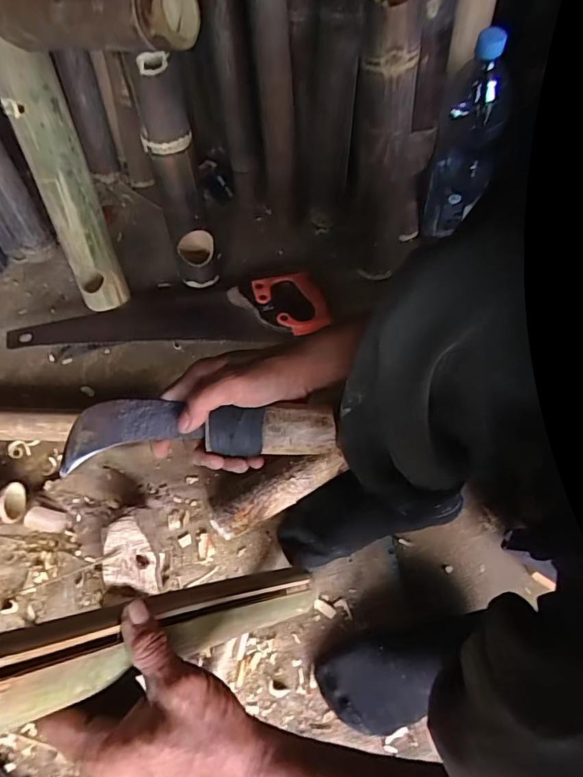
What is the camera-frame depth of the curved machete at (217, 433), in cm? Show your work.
Edge pixels: (65, 442), (334, 419)
Real span parallel to the image plane ≈ 23.6 cm
Apparent span = √((334 − 65)² + (442 − 419)²) = 270 px
Focal length ≈ 490 px
Distance = focal length × real span ÷ apparent span = 490 × 23.6 ÷ 270 = 42.8 cm
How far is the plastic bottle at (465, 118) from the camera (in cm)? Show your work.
Edge pixels: (500, 26), (440, 238)
Real span parallel to the image plane ≈ 32.7 cm
Apparent span = √((500 − 440)² + (238 − 26)²) = 220 px
Distance = focal length × real span ÷ apparent span = 490 × 32.7 ÷ 220 = 72.8 cm
